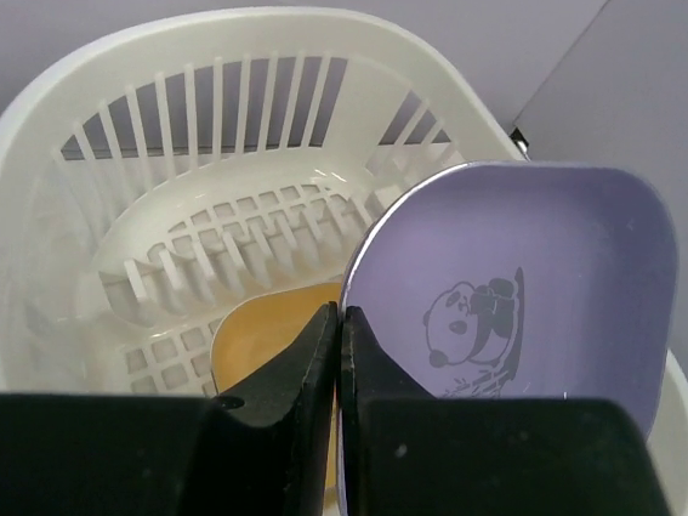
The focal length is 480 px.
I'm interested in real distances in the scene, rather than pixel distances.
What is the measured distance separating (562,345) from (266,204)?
0.311 meters

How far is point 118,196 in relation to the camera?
1.243ft

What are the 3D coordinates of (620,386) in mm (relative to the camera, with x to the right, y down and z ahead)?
(107, 50, 178)

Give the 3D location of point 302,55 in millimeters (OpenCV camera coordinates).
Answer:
(-30, -150, 355)

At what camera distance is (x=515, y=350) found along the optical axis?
0.180 metres

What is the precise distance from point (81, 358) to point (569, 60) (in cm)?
58.1

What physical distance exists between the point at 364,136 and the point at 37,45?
25.9 centimetres

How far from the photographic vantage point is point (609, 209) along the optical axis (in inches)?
6.59

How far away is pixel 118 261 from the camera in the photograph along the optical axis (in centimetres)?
37.2

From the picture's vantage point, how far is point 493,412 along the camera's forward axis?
3.4 centimetres

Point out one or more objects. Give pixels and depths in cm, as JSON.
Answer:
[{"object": "white plastic bin", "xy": [216, 38], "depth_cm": 32.0}, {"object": "purple plate", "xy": [518, 317], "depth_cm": 17.8}, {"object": "yellow plate", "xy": [265, 335], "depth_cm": 33.5}]

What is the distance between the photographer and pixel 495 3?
1.496 ft

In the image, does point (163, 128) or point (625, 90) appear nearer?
point (163, 128)

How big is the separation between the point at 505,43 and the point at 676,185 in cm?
22.9

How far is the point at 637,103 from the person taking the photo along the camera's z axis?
1.584ft

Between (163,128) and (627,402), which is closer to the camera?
(627,402)

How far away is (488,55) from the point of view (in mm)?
517

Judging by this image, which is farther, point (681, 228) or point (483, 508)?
point (681, 228)
